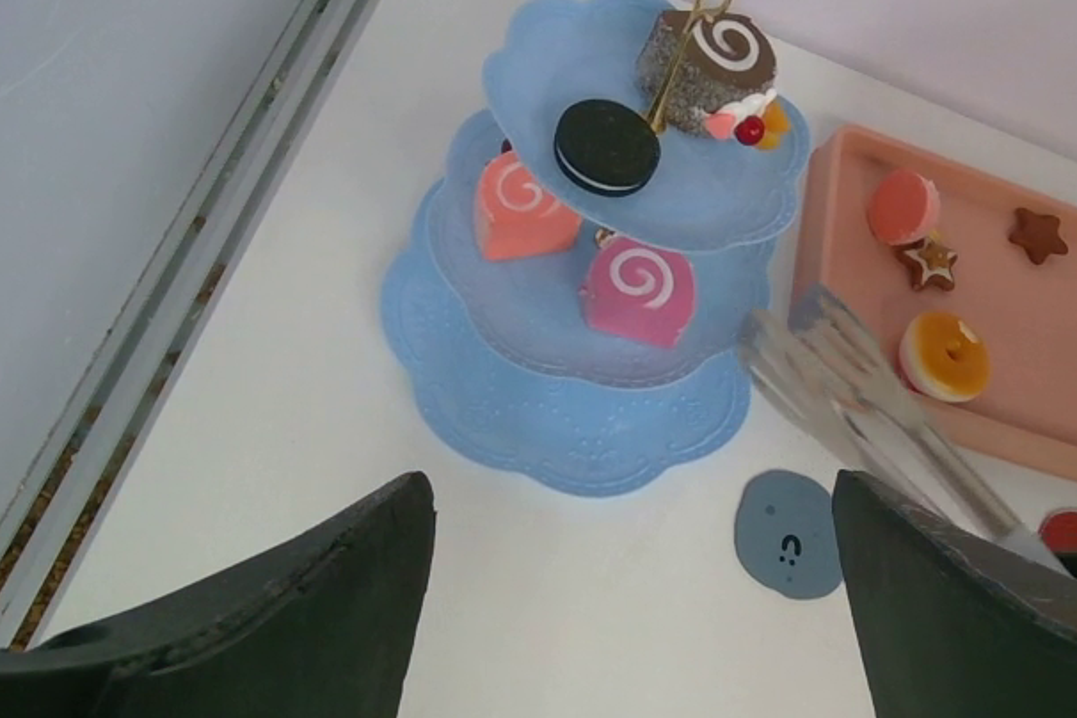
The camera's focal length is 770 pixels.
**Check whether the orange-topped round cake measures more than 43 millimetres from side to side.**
yep

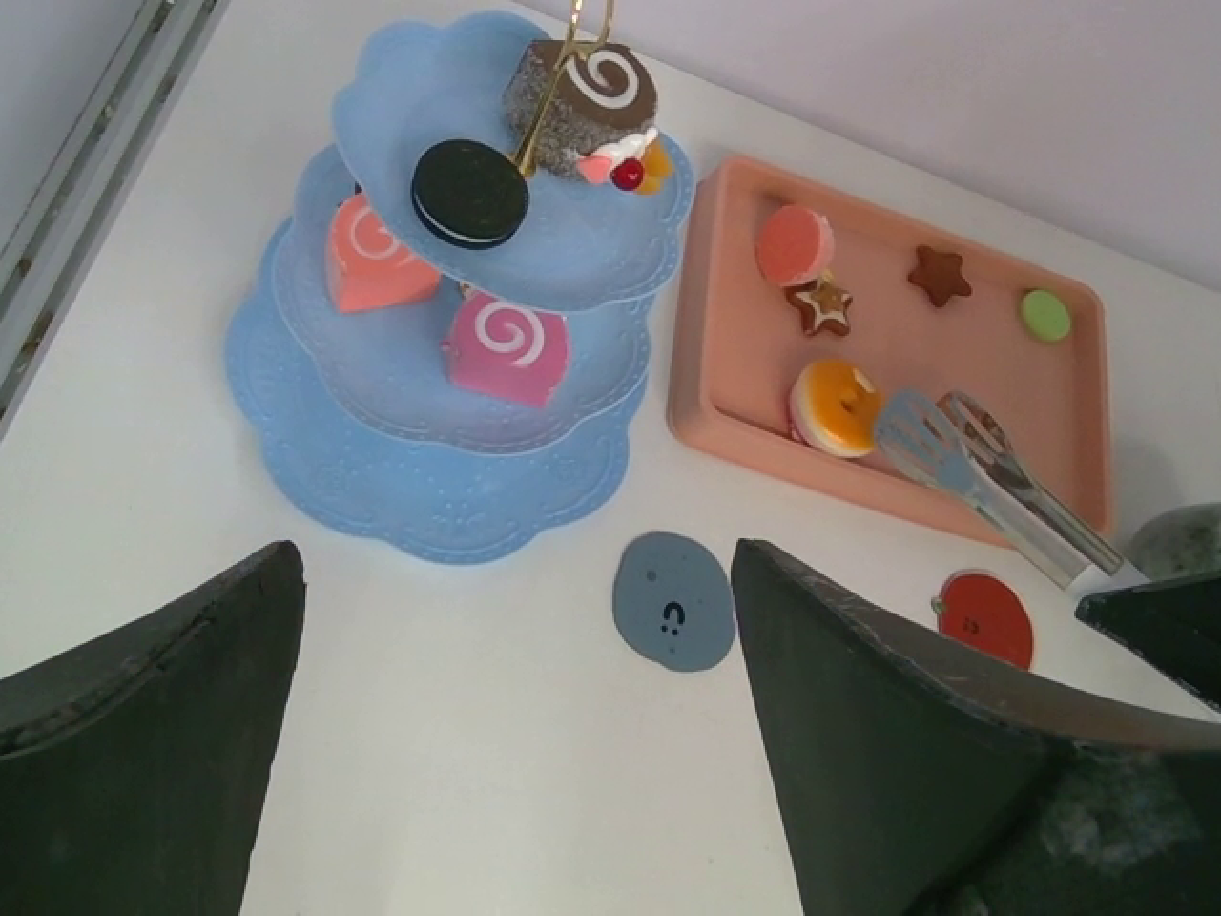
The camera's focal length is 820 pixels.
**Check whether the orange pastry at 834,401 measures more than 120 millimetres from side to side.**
nope

